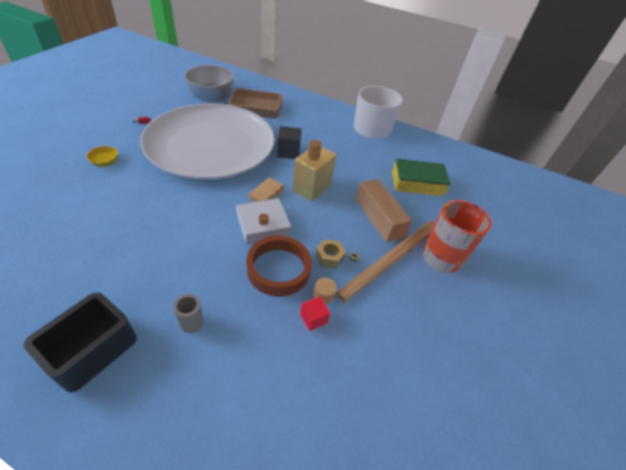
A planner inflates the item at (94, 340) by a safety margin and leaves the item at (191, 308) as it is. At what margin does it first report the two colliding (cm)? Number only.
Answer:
5
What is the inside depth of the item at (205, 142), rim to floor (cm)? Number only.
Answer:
2
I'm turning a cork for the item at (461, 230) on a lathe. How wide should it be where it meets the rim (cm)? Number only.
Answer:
6
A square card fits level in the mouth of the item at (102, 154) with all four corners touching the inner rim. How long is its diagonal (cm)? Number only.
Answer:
5
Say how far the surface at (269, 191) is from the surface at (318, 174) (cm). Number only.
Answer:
9
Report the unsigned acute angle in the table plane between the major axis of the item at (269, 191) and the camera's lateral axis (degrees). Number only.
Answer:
57
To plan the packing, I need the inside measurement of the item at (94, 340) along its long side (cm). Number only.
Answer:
7
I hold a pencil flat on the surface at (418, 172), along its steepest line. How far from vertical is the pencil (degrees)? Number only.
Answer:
90
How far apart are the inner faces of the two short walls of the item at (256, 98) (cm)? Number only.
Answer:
11
